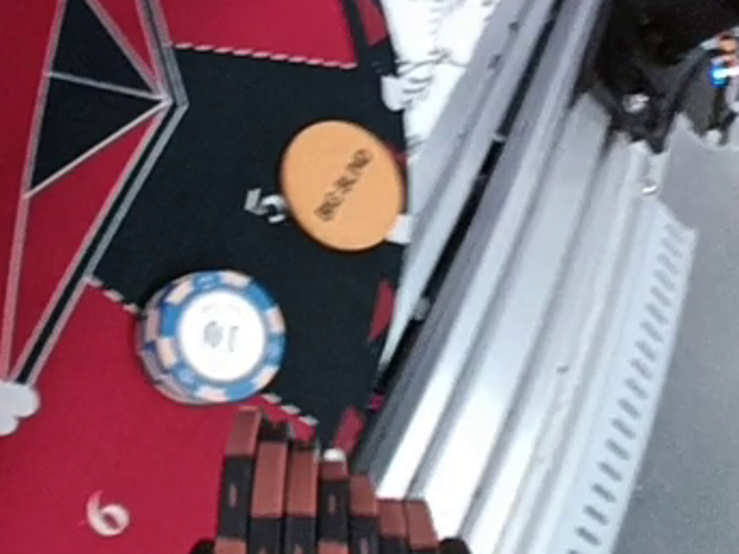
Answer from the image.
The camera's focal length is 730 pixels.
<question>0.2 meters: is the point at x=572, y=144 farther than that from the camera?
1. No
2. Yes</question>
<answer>2.</answer>
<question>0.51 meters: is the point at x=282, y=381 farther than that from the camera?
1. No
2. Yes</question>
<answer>1.</answer>
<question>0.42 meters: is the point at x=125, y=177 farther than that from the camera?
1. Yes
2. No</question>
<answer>2.</answer>
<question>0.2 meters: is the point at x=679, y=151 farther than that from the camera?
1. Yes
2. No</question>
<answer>1.</answer>
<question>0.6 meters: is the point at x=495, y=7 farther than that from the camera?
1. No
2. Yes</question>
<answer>1.</answer>
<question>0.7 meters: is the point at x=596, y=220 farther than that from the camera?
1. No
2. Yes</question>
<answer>1.</answer>
